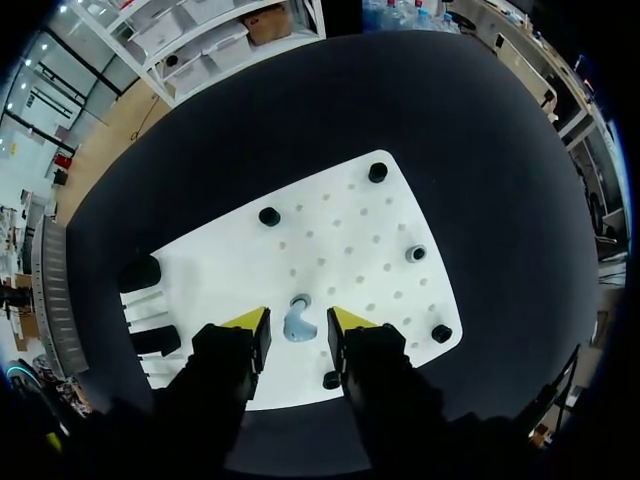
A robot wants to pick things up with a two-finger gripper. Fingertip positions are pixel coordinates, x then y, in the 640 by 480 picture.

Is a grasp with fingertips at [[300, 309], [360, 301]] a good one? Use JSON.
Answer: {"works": false, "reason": "finger_hits_object"}

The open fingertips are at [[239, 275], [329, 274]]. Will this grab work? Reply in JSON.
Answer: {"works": false, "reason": "misses"}

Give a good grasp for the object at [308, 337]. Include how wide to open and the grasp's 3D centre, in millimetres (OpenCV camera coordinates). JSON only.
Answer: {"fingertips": [[278, 296], [335, 335]], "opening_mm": 43, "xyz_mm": [0, 51, 124]}

